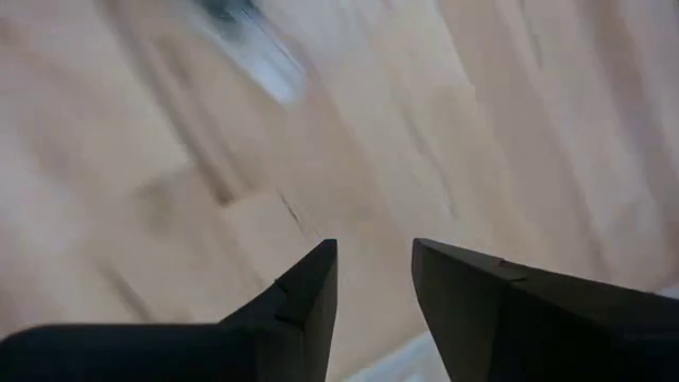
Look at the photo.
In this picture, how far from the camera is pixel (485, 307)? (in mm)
It's roughly 65 mm from the lens.
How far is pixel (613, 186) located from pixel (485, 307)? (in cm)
About 25.7 cm, straight-line.
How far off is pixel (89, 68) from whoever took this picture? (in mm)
Roughly 181 mm from the viewpoint.
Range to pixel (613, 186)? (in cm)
Estimated at 25.2 cm.
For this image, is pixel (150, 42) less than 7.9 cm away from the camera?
nope
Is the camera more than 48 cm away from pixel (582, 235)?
nope
